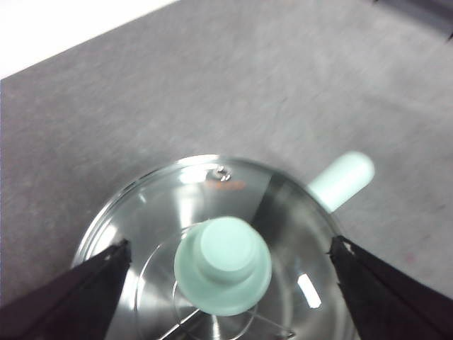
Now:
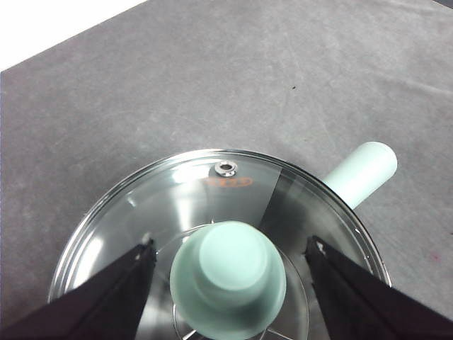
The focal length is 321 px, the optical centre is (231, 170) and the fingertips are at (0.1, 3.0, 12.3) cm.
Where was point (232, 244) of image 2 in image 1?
[227, 234]
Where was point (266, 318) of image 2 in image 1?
[255, 295]
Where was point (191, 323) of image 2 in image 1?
[193, 301]
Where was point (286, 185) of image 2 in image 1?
[275, 188]
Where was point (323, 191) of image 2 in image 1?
[309, 196]
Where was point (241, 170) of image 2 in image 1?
[235, 175]
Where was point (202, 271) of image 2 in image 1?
[202, 256]
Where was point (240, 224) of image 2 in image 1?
[234, 219]
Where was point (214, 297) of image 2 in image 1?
[212, 278]
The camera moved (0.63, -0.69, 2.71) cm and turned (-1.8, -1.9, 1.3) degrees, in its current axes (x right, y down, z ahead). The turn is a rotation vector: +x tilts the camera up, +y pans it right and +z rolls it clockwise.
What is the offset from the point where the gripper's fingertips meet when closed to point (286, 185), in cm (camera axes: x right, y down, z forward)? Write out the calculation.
In image 1: (275, 188)
Lens distortion: small
With the camera's turn undone = (275, 188) rotated by (1.8, 1.9, -1.3) degrees = (286, 177)
Disparity in y = 177 - 185 = -8 px, too small to triangulate
Depth by eye ≈ 18.3 cm
Right of the camera = (x - centre x) · depth / focal length = (286 - 231) · 18.3 / 321 = 3.1 cm
Down from the camera = (y - centre y) · depth / focal length = (185 - 170) · 18.3 / 321 = 0.9 cm
From the fingertips = (right, down, depth) - fingertips = (3.1, 0.9, 18.3) - (0.1, 3.0, 12.3) = (3.0, -2.1, 6.0) cm
If I closed now, would that point be between the fingertips? no
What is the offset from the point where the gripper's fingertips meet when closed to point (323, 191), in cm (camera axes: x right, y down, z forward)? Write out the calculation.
In image 1: (309, 196)
Lens distortion: small
With the camera's turn undone = (309, 196) rotated by (1.8, 1.9, -1.3) degrees = (321, 184)
Disparity in y = 184 - 191 = -7 px, too small to triangulate
Depth by eye ≈ 17.7 cm
Right of the camera = (x - centre x) · depth / focal length = (323 - 231) · 17.7 / 321 = 5.1 cm
Down from the camera = (y - centre y) · depth / focal length = (191 - 170) · 17.7 / 321 = 1.2 cm
From the fingertips = (right, down, depth) - fingertips = (5.1, 1.2, 17.7) - (0.1, 3.0, 12.3) = (5.0, -1.8, 5.4) cm
If I closed now, would that point be between the fingertips? no
